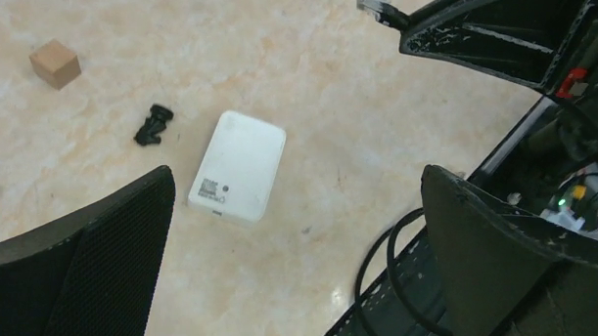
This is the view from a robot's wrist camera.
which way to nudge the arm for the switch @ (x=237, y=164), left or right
left
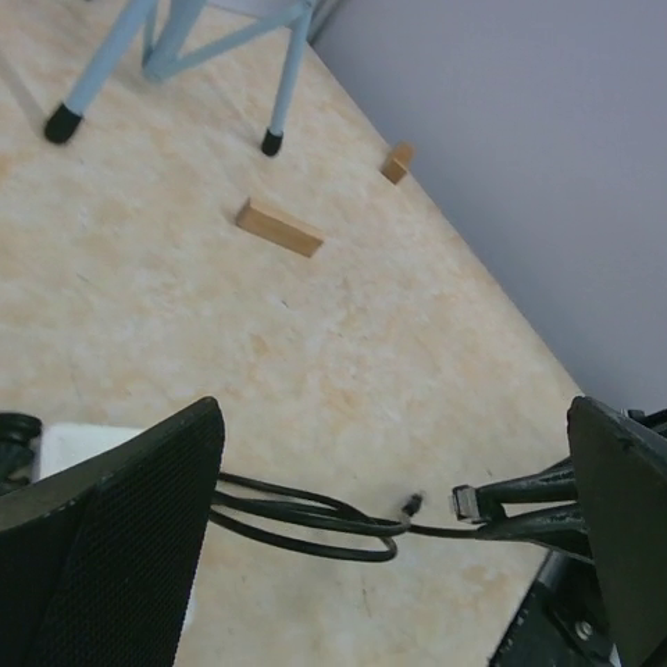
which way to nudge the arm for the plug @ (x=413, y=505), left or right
right
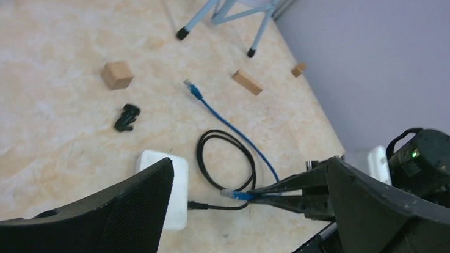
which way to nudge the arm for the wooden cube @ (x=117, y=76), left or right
left
